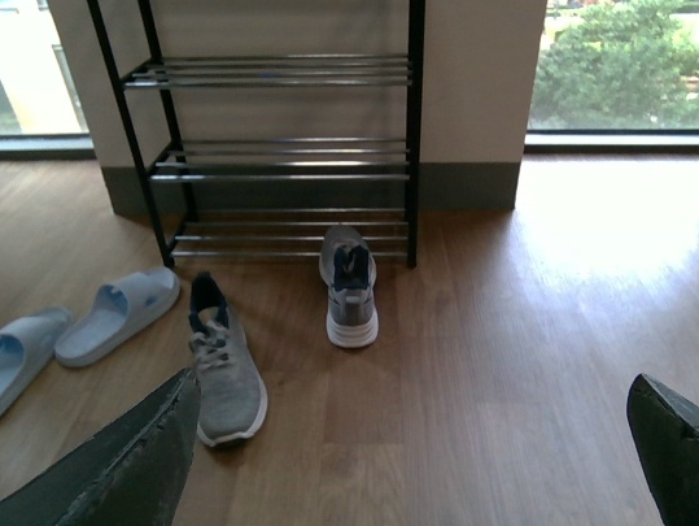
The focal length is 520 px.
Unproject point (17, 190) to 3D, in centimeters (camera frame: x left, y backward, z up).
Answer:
(88.0, -140.2, 19.2)

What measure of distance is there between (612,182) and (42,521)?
1.487 meters

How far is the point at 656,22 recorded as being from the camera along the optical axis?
1441 millimetres

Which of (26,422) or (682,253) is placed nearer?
(26,422)

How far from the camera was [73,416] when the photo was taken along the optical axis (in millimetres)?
777

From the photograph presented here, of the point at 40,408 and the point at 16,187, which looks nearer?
the point at 40,408

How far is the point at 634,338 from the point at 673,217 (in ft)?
1.589

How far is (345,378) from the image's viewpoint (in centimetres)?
81.4

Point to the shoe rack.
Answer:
[283, 73]

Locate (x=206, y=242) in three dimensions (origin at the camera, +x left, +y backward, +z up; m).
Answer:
(0.317, -1.168, 0.046)

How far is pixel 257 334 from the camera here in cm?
90.4

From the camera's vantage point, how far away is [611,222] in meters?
1.166

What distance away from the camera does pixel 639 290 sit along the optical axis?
963 mm

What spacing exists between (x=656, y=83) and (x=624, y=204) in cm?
55.8

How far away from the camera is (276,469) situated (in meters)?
0.692

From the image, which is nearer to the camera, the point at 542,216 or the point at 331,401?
the point at 331,401

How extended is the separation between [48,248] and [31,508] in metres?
1.255

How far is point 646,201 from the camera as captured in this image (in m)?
1.240
